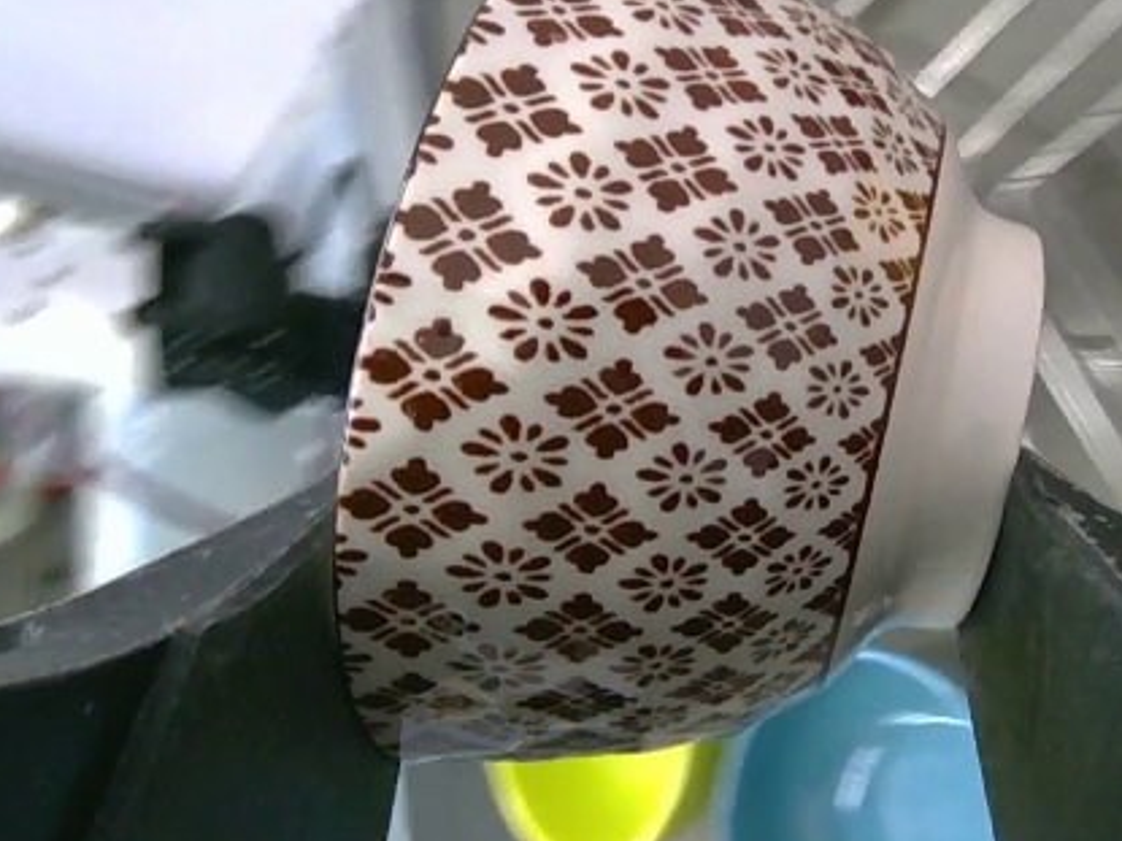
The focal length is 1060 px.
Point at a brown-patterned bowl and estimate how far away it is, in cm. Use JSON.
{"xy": [696, 366], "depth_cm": 10.0}
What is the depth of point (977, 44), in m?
0.38
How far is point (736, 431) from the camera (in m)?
0.10
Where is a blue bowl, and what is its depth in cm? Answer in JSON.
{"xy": [858, 826], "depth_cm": 3.1}
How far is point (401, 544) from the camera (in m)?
0.10
